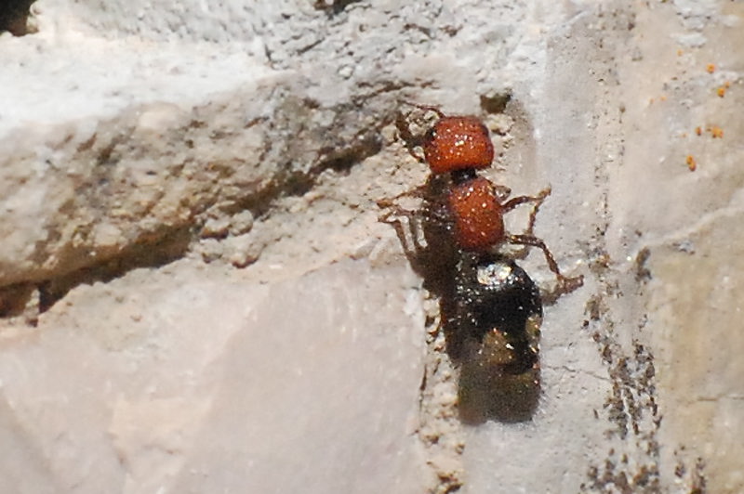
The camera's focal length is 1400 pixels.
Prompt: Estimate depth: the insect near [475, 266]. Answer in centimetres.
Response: 4.7 centimetres

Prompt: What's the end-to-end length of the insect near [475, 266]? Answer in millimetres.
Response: 11 millimetres

